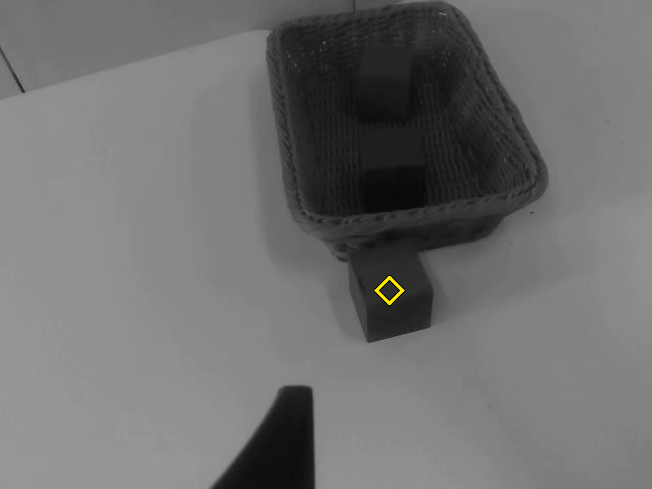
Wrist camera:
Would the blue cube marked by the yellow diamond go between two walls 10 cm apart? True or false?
true
